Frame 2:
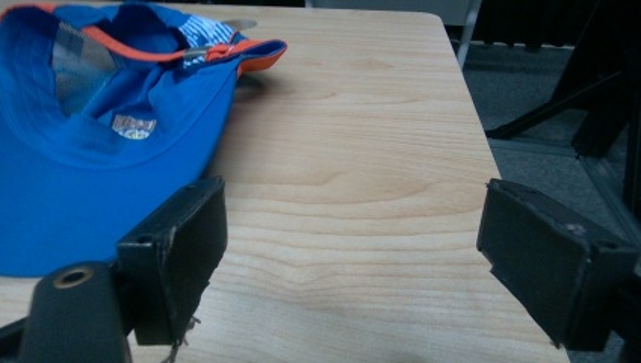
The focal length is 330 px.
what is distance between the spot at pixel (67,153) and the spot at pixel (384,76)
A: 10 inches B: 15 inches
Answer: A
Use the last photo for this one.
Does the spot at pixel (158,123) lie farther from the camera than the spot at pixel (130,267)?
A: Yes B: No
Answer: A
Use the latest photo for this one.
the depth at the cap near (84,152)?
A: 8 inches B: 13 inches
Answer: A
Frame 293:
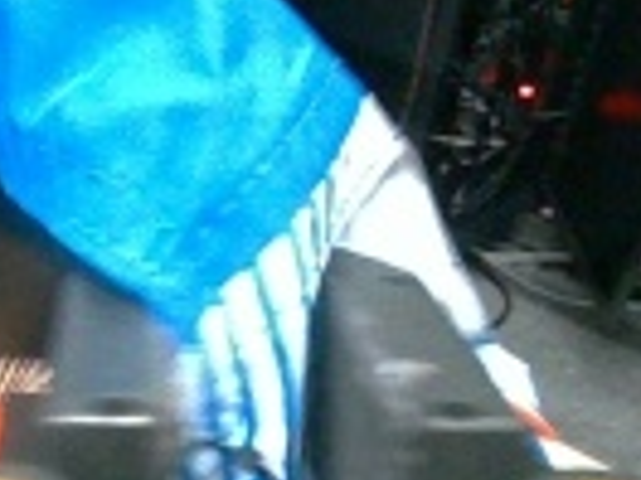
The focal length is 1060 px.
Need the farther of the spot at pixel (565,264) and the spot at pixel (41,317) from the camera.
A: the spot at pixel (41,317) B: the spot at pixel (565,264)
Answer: B
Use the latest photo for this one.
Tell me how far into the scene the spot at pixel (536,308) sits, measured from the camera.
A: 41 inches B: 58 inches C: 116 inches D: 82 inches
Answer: D
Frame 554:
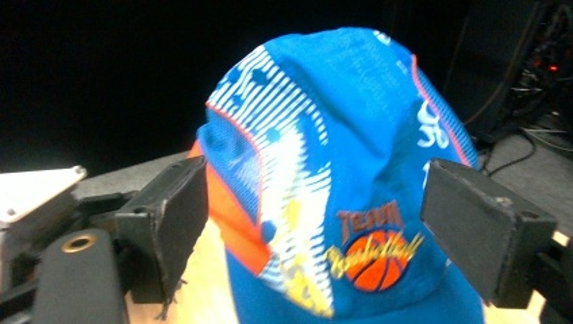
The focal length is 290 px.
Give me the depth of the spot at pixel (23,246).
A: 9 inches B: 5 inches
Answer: A
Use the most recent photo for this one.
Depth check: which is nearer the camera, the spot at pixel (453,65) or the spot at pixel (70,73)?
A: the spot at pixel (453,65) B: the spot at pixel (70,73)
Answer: B
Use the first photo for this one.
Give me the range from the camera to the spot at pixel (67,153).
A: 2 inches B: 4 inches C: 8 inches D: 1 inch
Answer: C
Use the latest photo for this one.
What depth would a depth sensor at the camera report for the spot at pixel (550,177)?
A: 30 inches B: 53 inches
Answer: B
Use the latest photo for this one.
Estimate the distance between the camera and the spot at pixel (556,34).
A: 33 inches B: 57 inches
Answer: B
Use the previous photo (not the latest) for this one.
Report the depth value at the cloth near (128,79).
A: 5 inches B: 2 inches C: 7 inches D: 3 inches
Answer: A
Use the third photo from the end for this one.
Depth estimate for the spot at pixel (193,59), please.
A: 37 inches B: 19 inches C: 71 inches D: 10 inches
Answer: D
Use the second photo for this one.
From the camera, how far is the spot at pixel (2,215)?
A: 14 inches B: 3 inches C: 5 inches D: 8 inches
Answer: C
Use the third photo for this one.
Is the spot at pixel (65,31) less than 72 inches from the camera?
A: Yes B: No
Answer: A
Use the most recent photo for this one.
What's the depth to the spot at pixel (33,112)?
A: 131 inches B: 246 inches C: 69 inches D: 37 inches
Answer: D
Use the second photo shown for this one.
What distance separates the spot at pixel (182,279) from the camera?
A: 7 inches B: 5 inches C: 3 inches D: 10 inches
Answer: B
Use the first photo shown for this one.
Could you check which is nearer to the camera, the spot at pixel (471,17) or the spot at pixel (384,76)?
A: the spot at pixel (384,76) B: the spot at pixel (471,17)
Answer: A
